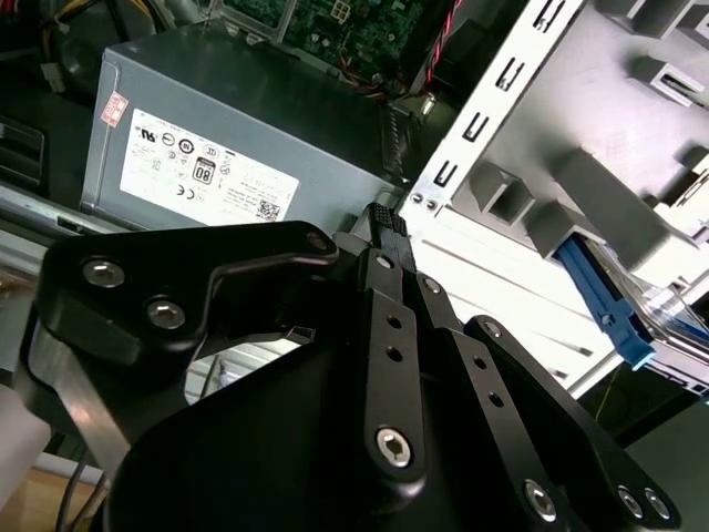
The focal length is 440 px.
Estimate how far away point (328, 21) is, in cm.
28.7
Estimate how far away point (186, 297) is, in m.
0.08
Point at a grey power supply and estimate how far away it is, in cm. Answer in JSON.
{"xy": [217, 130], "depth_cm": 19.3}
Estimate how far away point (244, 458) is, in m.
0.06
